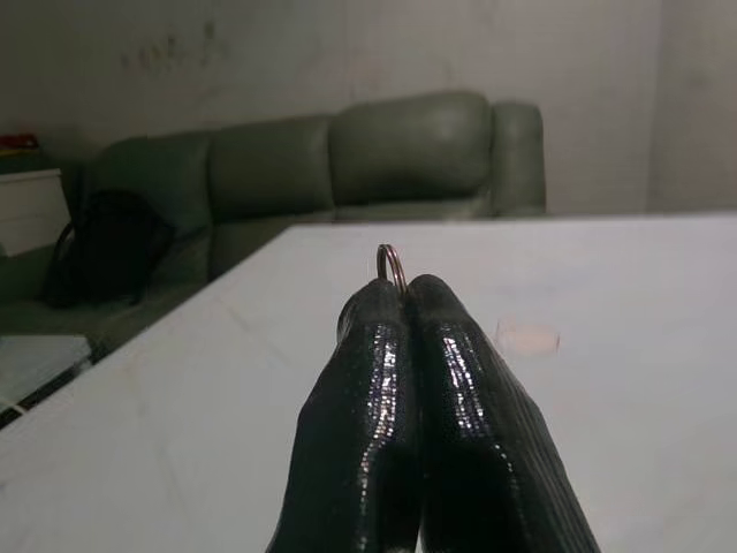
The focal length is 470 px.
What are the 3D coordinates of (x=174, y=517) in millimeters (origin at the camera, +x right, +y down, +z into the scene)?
(-101, 130, 246)

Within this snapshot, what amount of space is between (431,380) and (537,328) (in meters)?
0.354

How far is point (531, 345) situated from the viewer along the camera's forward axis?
371 mm

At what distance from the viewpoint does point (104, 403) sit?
0.362m

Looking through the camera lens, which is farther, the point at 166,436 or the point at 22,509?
the point at 166,436

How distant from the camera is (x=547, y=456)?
0.200 ft

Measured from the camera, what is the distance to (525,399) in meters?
0.067

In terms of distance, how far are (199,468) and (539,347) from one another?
256mm

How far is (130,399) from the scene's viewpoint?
36.5 cm

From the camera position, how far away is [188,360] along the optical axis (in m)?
0.415

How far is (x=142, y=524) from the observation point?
0.800ft

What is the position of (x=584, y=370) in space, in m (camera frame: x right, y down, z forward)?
(0.152, 0.071, 0.331)

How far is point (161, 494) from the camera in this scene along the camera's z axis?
0.863ft

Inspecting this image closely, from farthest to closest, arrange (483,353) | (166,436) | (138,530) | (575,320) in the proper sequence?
(575,320) → (166,436) → (138,530) → (483,353)

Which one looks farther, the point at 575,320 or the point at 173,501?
the point at 575,320

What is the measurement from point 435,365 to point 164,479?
26.5cm

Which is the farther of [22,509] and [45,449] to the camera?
[45,449]

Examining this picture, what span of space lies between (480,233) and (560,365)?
0.507 meters

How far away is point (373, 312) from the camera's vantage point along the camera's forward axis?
0.079 metres

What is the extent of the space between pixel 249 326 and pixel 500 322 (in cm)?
23.9

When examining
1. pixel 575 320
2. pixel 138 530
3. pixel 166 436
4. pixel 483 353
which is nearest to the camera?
pixel 483 353

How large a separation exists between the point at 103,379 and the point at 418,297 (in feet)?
1.308

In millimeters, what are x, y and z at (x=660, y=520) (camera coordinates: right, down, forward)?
(131, 113, 212)
